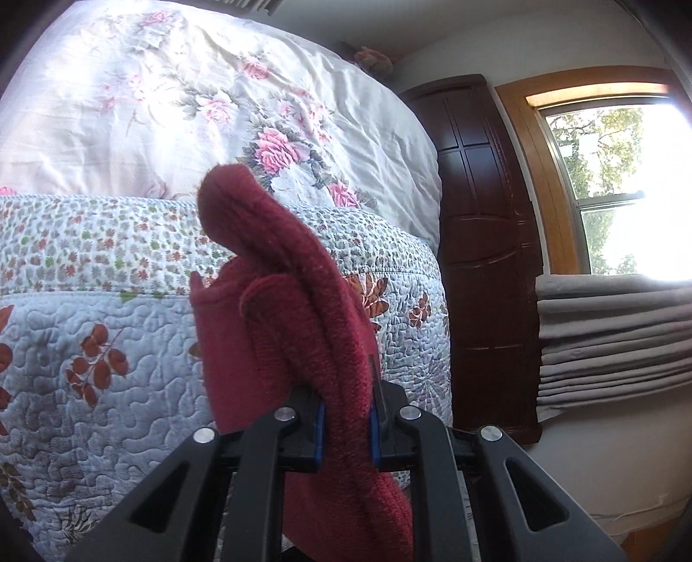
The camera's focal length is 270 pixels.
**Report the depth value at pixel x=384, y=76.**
117.1 centimeters

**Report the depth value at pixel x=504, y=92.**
84.7 centimeters

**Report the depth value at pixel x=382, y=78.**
117.2 centimeters

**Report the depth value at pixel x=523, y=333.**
86.1 centimeters

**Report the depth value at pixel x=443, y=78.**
104.1 centimeters

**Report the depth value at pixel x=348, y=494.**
8.0 centimeters

